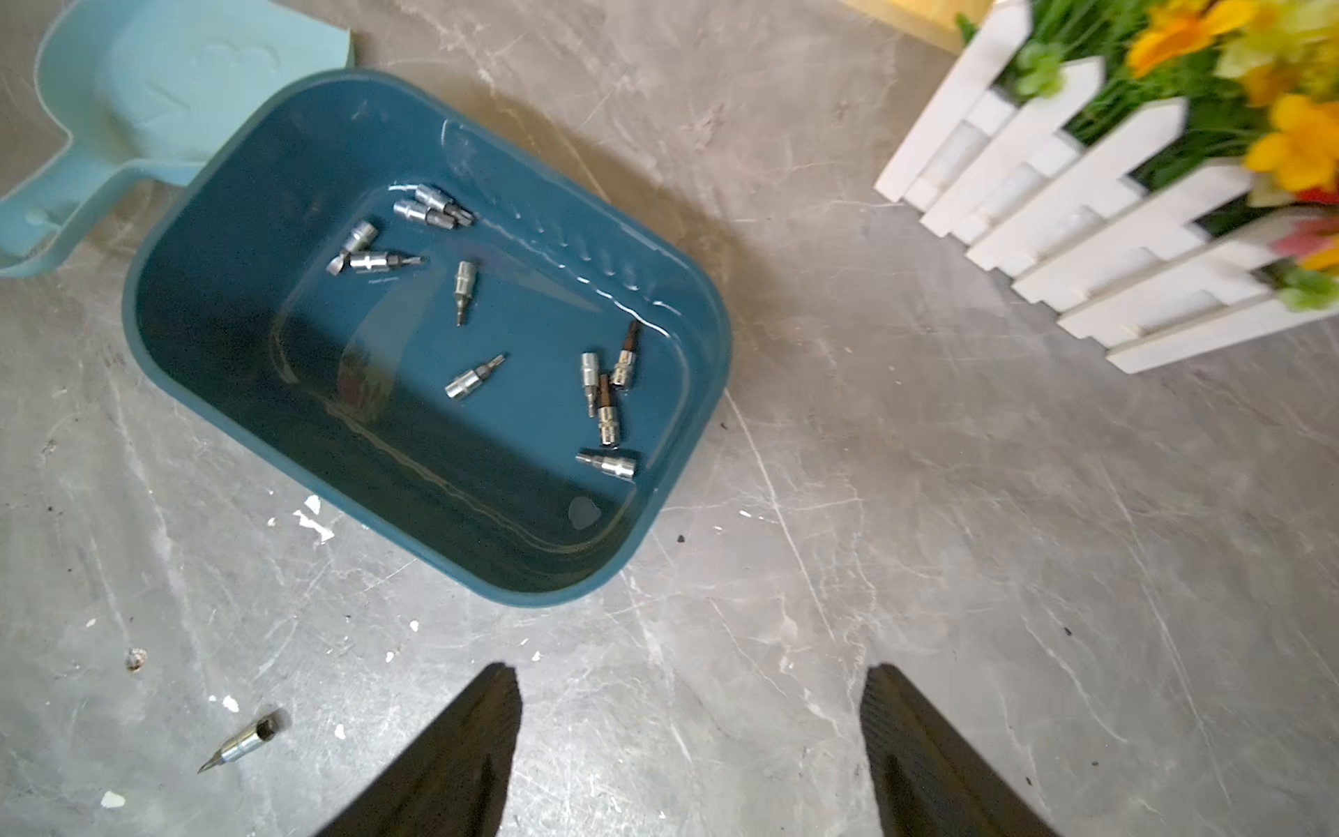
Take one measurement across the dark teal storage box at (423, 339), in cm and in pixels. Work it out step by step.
Real span ≈ 16.6 cm
Edges: (327, 497), (534, 160)
Span in the image = √((534 - 327)² + (497 - 160)²) = 395 px
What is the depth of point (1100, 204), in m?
0.240
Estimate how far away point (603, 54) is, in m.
0.315
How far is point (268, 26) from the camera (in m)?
0.293
